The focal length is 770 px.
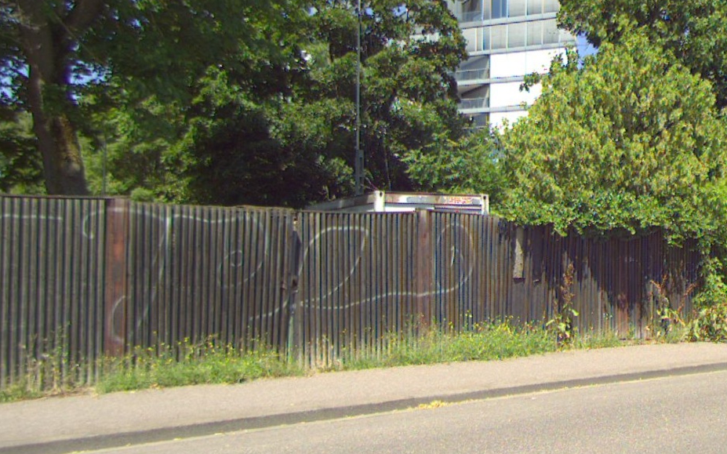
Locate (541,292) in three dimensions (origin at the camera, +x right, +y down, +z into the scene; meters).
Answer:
(2.84, 1.00, 12.08)

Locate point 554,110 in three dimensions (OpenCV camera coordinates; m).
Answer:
(4.23, -2.48, 16.71)

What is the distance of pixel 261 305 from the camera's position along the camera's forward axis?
10.1m

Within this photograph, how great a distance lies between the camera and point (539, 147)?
17127 mm

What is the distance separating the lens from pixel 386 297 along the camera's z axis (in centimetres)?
1090

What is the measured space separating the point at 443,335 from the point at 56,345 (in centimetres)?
468

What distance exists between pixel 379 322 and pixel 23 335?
418 cm

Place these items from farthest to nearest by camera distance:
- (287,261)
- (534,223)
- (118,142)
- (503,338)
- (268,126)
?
1. (118,142)
2. (268,126)
3. (534,223)
4. (503,338)
5. (287,261)

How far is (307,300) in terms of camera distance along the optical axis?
1040 cm

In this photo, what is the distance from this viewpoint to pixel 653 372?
9.63m

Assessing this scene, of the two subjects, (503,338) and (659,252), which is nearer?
(503,338)

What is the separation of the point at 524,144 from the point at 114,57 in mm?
8403

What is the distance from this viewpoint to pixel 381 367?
9.68 meters

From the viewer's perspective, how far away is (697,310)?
12.7 meters

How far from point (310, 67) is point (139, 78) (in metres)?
14.0

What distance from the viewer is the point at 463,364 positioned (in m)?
9.88

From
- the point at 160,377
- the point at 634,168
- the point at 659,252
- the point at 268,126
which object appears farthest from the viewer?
the point at 268,126

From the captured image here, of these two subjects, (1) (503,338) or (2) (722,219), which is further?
(2) (722,219)

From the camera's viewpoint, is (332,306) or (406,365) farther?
(332,306)

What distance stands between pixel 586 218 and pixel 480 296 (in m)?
2.28

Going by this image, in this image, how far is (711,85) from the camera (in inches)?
776

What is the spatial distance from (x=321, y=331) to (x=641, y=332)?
19.9ft

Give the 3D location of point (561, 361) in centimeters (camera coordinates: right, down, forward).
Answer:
(260, 172, 986)
